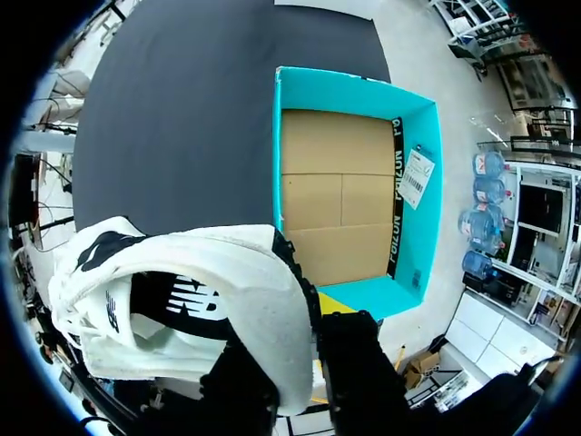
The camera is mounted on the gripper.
The teal shoebox near (355,191) lies at roughly 40 cm from the camera.
Relative to the camera, the point at (416,83) sits at a depth of 116 cm.
Relative to the camera, the point at (363,86) sits at a depth of 23 cm.
Measured in 3D, the distance from the point at (363,86) to the teal shoebox near (355,191) is 22 cm.
The point at (451,123) and the point at (458,242) differ in depth, and the closer of them is the point at (451,123).
The depth of the point at (427,357) is 174 cm.
The camera's distance to the point at (249,175) comes out to 36 cm.
Relative to the camera, the point at (379,102) sits at a depth of 28 cm.
